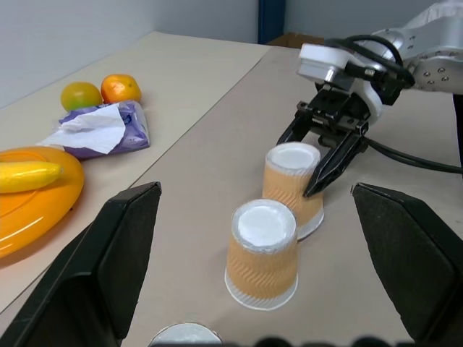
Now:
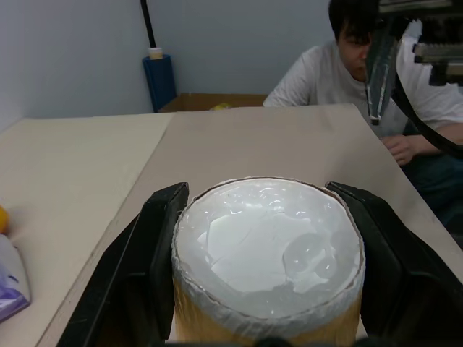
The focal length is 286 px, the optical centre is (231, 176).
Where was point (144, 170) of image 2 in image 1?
[235, 86]
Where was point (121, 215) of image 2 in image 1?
[211, 112]
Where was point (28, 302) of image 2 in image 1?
[148, 145]
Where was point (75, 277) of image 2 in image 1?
[175, 140]
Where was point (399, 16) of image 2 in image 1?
moved
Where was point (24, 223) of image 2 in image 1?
[149, 103]
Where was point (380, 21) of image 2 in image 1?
moved
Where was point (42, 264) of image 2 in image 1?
[157, 128]
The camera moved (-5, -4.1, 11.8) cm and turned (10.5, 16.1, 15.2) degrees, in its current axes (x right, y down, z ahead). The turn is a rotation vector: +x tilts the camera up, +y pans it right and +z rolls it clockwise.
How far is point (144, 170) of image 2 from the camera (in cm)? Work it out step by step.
In image 1: (235, 86)
Lens distortion: small
Corrected for the turn = (235, 86) rotated by (-10.5, -16.1, -15.2) degrees = (138, 151)
Parallax in y = 151 - 170 = -19 px
Pixels from centre = 151 - 176 = -25 px
Depth = (focal length · move down - pixels from centre · move ahead) / parallax = (286 · (-4.1) - (-25) · 11.8) / (-19) = (-1172.6 - (-295)) / (-19) = -877.6 / (-19) = 46.2 cm
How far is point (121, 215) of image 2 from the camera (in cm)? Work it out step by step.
In image 1: (211, 112)
Lens distortion: small
Corrected for the turn = (211, 112) rotated by (-10.5, -16.1, -15.2) degrees = (118, 181)
Parallax in y = 181 - 215 = -34 px
Pixels from centre = 181 - 176 = 5 px
Depth = (focal length · move down - pixels from centre · move ahead) / parallax = (286 · (-4.1) - 5 · 11.8) / (-34) = (-1172.6 - 59) / (-34) = -1231.6 / (-34) = 36.2 cm
